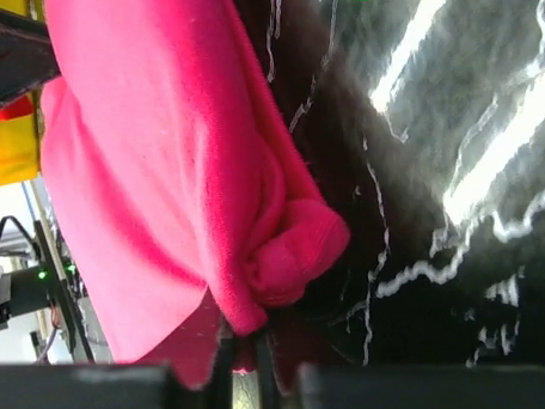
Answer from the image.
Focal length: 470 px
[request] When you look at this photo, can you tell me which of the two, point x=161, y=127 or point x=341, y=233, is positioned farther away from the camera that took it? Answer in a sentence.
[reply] Point x=161, y=127 is further.
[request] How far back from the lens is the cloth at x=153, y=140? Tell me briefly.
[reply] Around 14.4 cm.
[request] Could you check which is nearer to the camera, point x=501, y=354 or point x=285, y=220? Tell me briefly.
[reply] Point x=501, y=354.
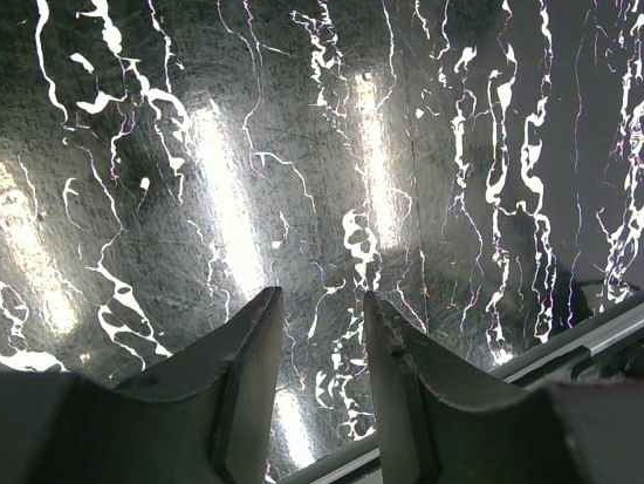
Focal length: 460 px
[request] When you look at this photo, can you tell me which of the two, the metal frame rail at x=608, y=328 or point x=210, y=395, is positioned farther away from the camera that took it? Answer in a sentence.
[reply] The metal frame rail at x=608, y=328 is further.
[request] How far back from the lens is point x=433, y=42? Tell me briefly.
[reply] Around 30.9 cm.
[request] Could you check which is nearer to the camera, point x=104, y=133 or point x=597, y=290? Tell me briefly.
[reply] Point x=104, y=133.
